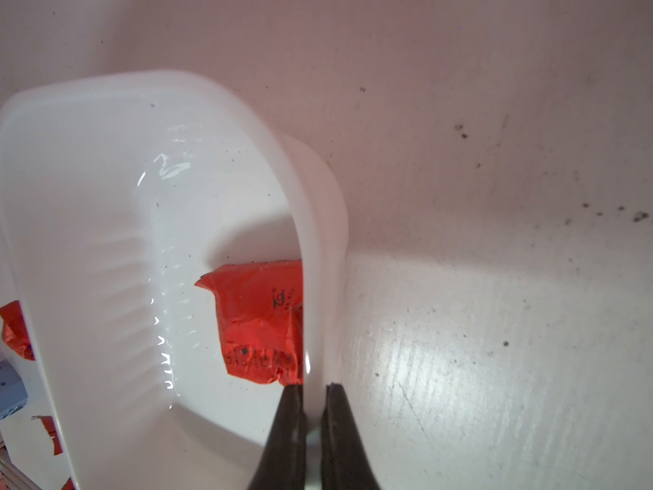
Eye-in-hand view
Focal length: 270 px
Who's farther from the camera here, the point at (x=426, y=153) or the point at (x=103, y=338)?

The point at (x=103, y=338).

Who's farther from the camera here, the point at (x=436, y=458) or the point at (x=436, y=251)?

The point at (x=436, y=458).

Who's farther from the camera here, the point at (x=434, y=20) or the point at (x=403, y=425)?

The point at (x=403, y=425).

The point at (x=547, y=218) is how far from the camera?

103 millimeters.

